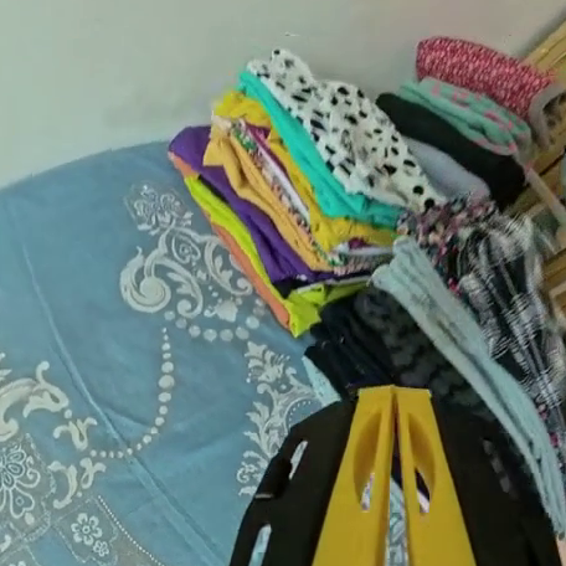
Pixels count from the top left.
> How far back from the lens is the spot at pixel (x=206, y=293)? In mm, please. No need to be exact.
760
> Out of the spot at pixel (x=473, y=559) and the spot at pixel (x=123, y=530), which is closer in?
spot at pixel (x=473, y=559)
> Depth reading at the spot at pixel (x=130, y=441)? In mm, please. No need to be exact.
537
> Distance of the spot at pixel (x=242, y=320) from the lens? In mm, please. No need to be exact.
738
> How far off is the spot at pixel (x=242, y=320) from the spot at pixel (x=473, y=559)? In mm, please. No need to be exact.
702
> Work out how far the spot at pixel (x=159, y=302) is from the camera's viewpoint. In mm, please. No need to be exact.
723
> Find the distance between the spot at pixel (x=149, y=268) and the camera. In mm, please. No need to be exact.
770
